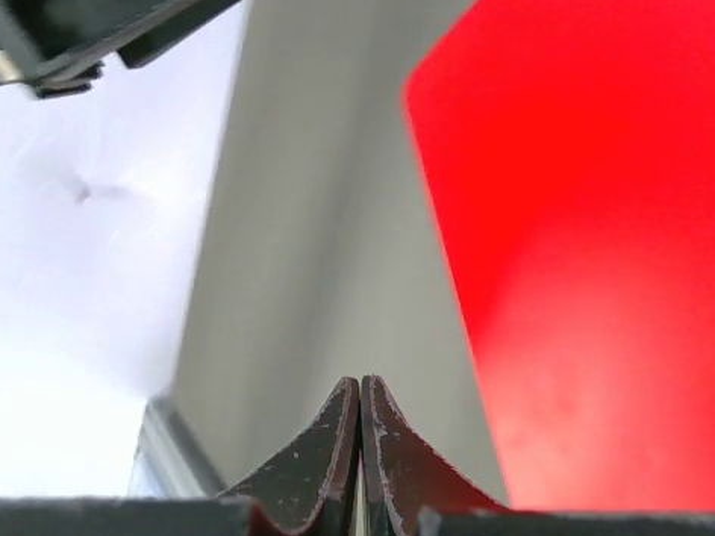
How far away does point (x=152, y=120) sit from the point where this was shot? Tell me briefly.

The camera is separated from point (x=152, y=120) by 67.5 centimeters.

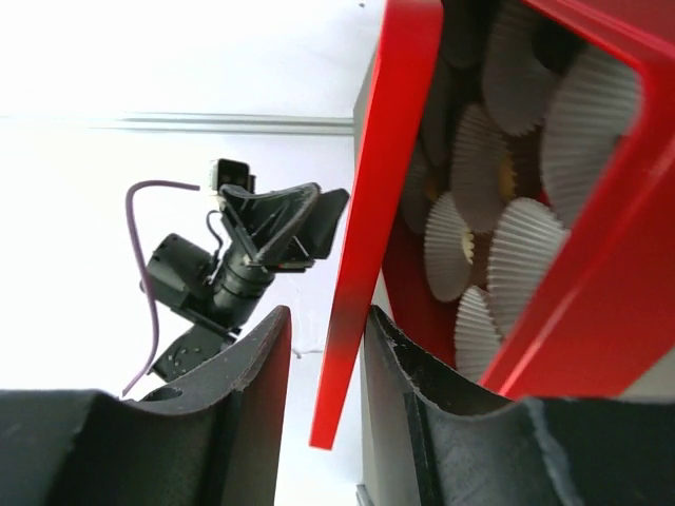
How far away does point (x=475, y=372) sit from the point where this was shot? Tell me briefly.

The camera is separated from point (x=475, y=372) by 25.1 centimeters.

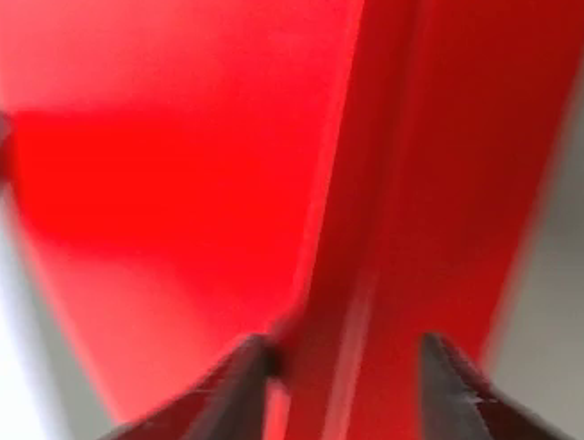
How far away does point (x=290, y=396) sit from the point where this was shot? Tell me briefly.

The camera is separated from point (x=290, y=396) by 14.7 centimeters.

